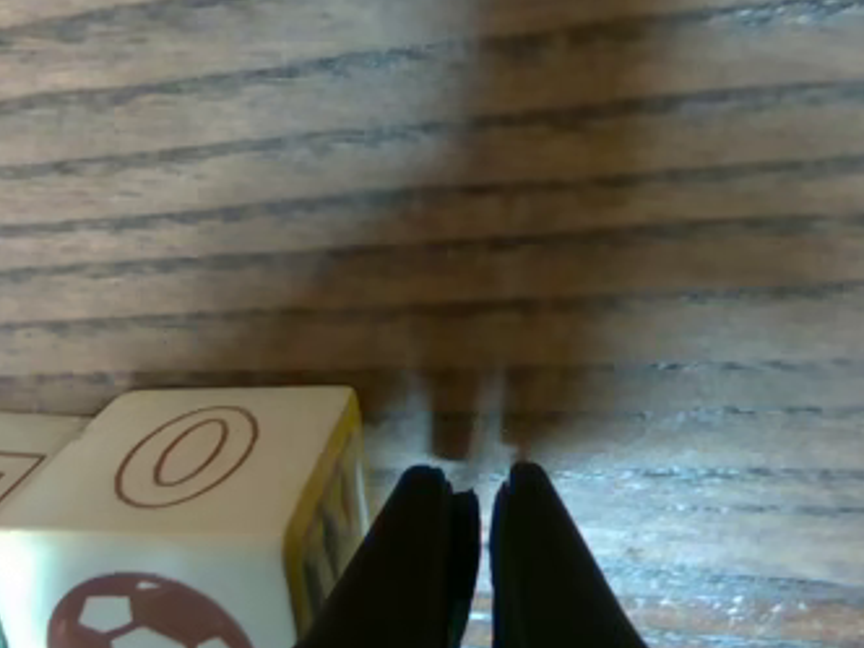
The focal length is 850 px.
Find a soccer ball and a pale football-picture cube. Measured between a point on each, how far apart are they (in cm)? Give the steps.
Soccer ball: at (139, 631), depth ≈ 7.8 cm
Pale football-picture cube: at (173, 547), depth ≈ 7.6 cm
Offset across the image ≈ 1.0 cm
Depth offset = 7.8 - 7.6 = 0.2 cm
Total distance = sqrt(offset across the image^2 + depth offset^2) = sqrt(1.0^2 + 0.2^2) = 1.0 cm
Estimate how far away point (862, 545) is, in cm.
10.1
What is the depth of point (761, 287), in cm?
9.3
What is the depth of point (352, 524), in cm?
9.7
